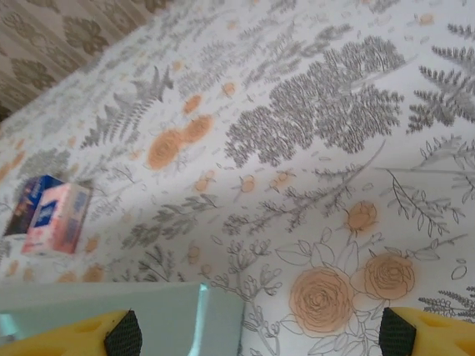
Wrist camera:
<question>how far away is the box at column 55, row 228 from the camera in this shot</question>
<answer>Estimated at 0.319 metres.</answer>
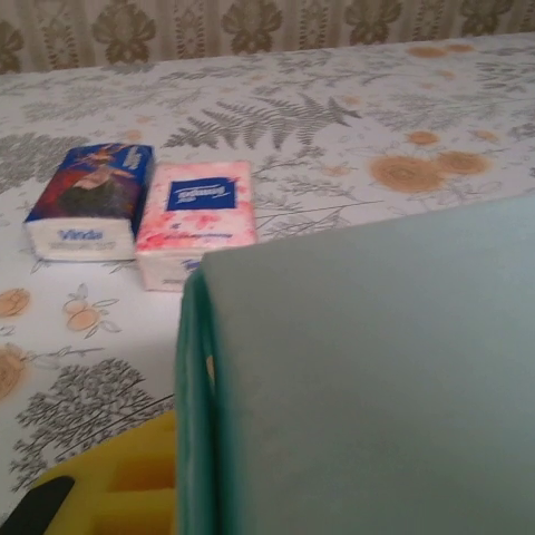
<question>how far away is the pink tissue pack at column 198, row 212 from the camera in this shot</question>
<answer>Estimated at 0.197 metres.</answer>
